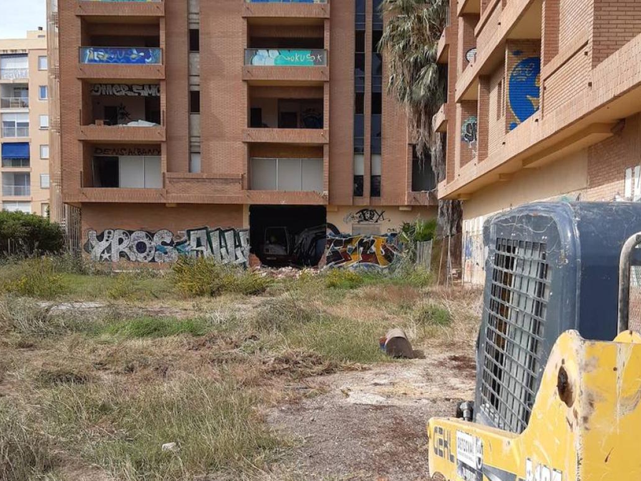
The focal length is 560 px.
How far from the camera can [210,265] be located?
16.5m

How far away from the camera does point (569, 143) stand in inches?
388

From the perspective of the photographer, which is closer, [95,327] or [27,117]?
[95,327]

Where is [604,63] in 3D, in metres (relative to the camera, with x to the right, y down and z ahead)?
(3.88, -2.42, 7.56)

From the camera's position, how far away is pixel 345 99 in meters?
29.5

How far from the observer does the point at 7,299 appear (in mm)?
10945

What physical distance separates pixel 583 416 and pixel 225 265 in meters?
16.7

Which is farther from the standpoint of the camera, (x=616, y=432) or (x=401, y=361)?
(x=401, y=361)

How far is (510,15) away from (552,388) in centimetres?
1272

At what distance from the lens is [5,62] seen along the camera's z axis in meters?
60.9

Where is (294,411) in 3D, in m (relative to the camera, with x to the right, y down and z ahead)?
(-0.26, 1.73, 5.73)

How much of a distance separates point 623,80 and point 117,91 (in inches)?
1111

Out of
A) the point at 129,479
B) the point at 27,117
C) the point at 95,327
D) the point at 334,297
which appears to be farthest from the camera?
the point at 27,117

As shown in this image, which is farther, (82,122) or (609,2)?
(82,122)

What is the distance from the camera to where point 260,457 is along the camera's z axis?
4.35 m

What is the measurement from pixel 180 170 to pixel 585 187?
23242 millimetres

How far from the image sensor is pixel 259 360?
773 centimetres

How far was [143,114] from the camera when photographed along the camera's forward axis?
32022mm

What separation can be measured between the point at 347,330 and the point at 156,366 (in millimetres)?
3225

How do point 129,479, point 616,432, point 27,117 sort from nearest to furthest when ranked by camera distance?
point 616,432, point 129,479, point 27,117

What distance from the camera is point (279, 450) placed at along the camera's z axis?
461 centimetres

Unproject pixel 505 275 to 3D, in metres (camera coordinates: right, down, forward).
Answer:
(0.81, 0.15, 2.42)

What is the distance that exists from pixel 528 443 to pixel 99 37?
1350 inches
